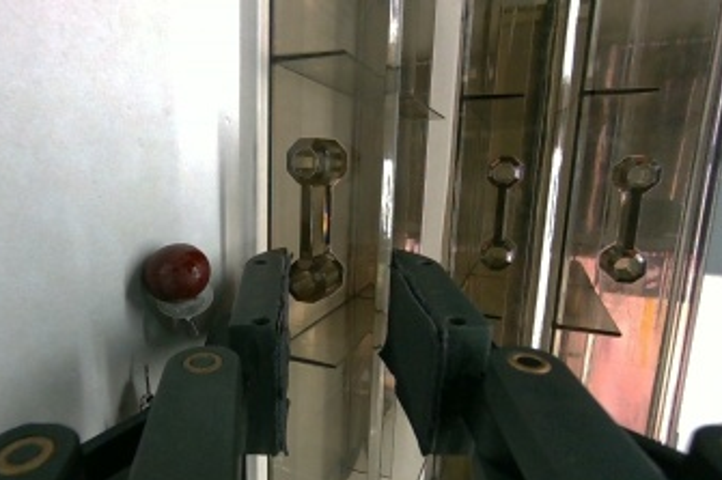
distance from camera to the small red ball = 7.9 centimetres
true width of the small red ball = 1.1 centimetres
